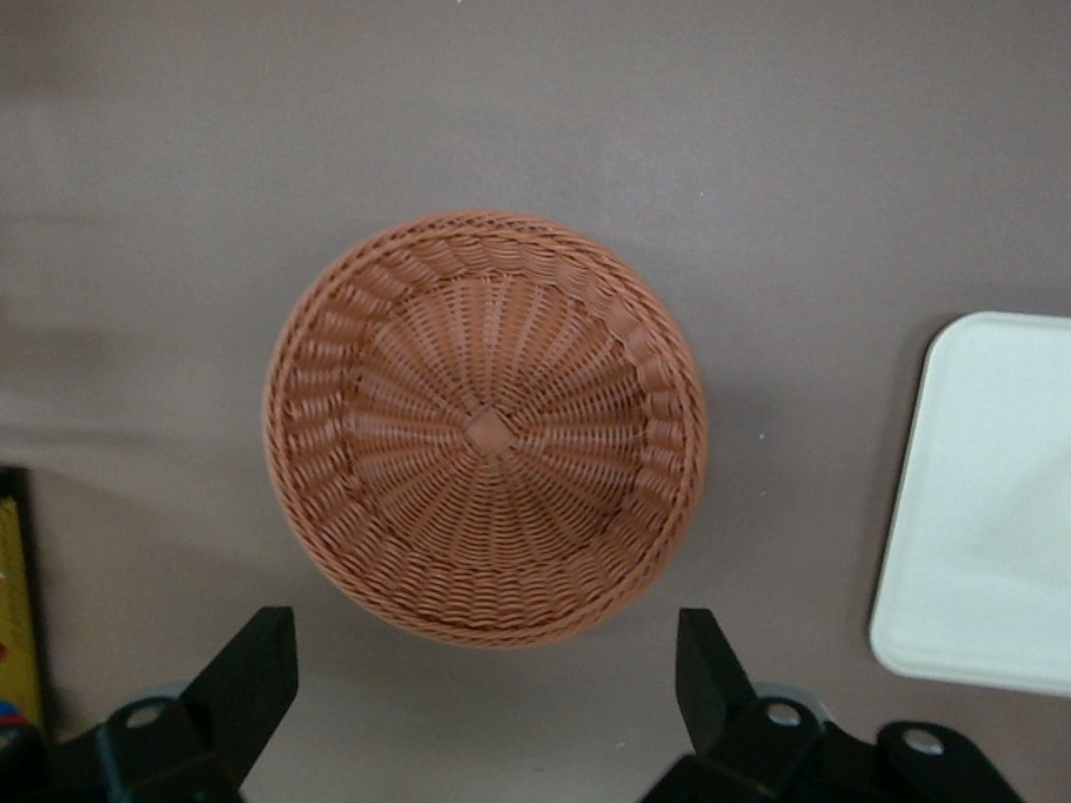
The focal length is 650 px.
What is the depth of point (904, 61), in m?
0.405
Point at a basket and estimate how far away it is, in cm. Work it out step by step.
Position in the image: (302, 417)
Endpoints: (265, 429), (705, 429)
Apparent size = 705 − 265 = 440 px
Actual size ≈ 29.1 cm
Distance = focal length × actual size / apparent size = 650 × 29.1 / 440 = 43.0 cm
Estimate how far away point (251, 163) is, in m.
0.457
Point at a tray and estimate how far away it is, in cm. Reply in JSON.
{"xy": [986, 517], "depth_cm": 45.4}
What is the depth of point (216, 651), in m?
0.542
